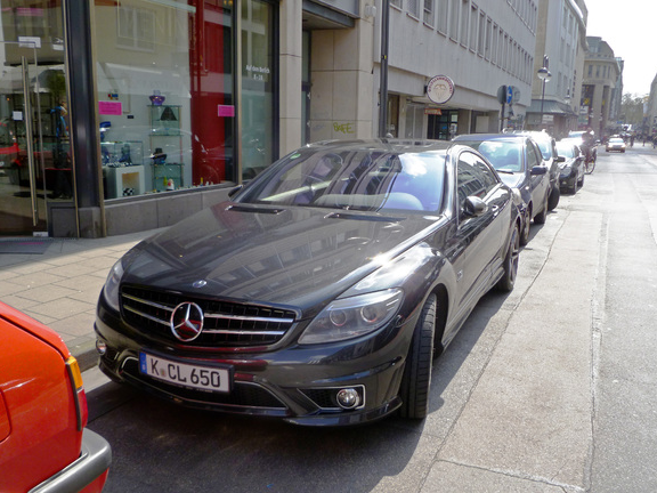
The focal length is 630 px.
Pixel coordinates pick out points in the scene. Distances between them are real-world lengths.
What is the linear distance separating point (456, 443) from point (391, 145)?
8.73 ft

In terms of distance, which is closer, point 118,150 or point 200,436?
point 200,436

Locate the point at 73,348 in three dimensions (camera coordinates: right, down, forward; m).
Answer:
(-1.75, 0.70, 4.29)

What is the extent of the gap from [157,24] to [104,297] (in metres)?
7.51

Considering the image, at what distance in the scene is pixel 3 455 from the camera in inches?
63.7

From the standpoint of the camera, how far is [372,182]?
15.3ft

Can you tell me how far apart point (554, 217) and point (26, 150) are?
9948mm

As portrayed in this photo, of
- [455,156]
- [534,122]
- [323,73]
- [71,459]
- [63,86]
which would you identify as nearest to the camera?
[71,459]

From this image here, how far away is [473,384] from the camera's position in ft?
13.7

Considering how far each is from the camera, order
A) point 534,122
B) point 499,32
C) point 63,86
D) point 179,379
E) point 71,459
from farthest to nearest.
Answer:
point 534,122 → point 499,32 → point 63,86 → point 179,379 → point 71,459

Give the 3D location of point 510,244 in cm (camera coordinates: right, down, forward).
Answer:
(183, -2, 633)

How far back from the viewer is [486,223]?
202 inches

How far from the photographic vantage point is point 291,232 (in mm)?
3869

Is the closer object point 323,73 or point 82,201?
point 82,201

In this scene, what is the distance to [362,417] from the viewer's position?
120 inches

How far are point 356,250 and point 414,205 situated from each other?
3.34ft

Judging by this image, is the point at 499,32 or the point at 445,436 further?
the point at 499,32

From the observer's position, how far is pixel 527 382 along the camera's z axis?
167 inches

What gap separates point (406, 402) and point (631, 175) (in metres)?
29.5

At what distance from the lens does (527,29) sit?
46.7 meters

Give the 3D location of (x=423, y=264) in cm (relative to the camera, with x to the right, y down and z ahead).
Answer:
(54, 10, 355)

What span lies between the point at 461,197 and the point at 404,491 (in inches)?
95.5

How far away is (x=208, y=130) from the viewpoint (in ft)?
36.2
